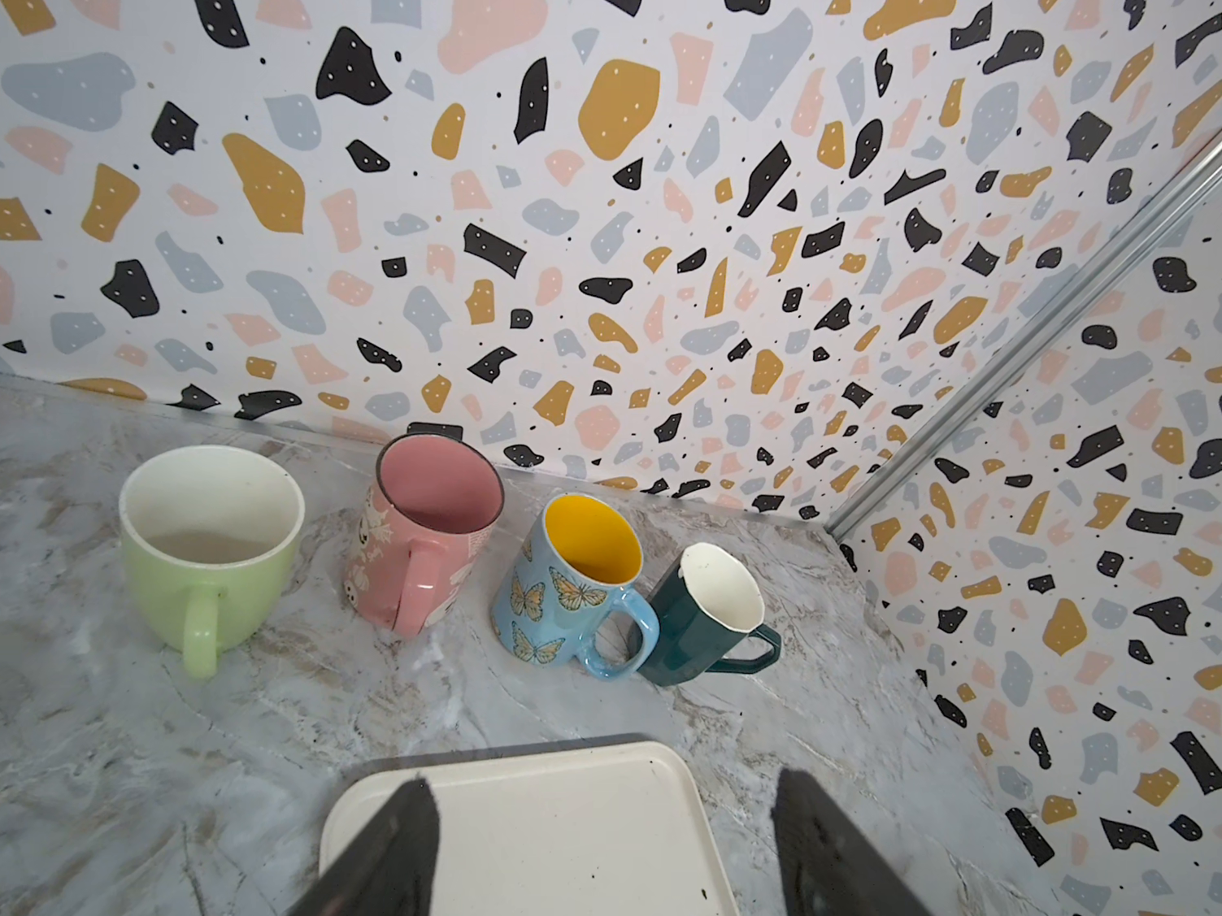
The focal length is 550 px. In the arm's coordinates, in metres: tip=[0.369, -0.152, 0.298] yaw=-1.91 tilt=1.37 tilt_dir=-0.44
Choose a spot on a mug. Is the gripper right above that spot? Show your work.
Mug: at (209, 501)
Where the gripper would land: below the picture
Offset right in the picture: about -0.157 m
Offset up in the picture: about 0.213 m
Picture right, in the arm's axes = (cos(yaw), sin(yaw)) = (cos(-1.91), sin(-1.91)) = (-0.333, -0.943)
Picture up, in the arm's axes = (-sin(yaw), cos(yaw)) = (0.943, -0.333)
Move = offset right * picture right + offset up * picture up = -0.157 * (-0.333, -0.943) + 0.213 * (0.943, -0.333) = (0.253, 0.077) m
Goal = tip + move = (0.369, -0.152) + (0.253, 0.077) = (0.622, -0.075) m
Length of the move = sqrt(0.253^2 + 0.077^2) = 0.264 m
Lined up (within 0.02 m)? 0.264 >= 0.02, so no
